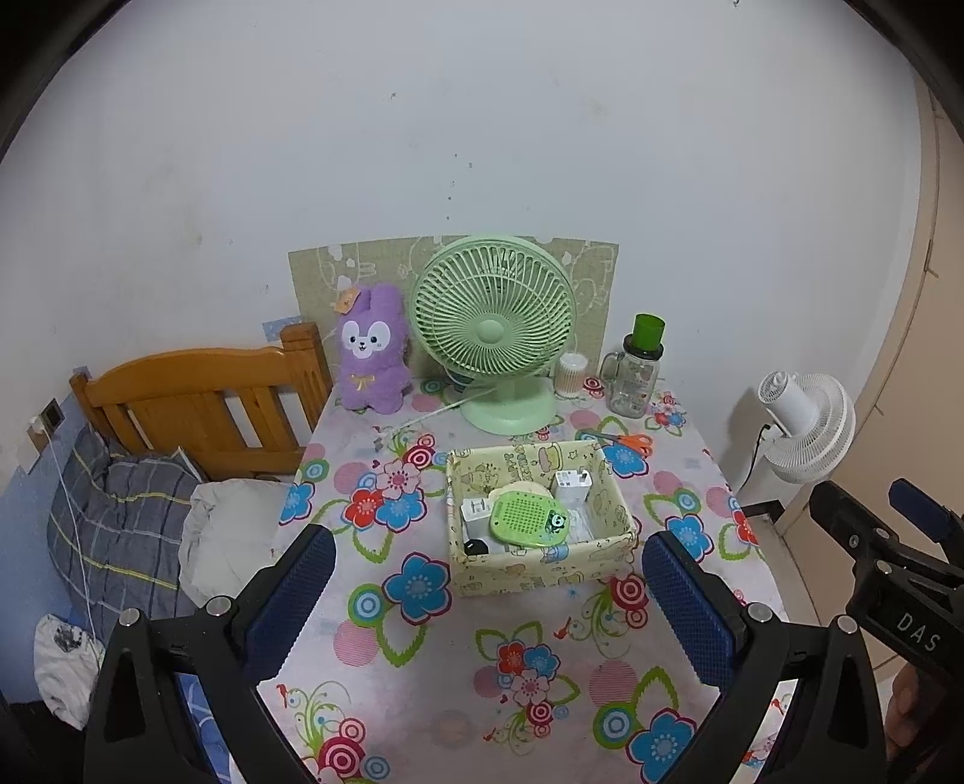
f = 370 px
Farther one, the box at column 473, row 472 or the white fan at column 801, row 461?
the white fan
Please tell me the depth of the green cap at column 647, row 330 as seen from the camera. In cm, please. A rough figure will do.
It's roughly 55 cm from the lens.
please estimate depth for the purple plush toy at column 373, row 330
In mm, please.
Somewhere near 592 mm.
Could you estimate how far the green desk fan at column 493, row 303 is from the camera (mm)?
422 mm or so.
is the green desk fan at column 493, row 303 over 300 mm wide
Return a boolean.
False
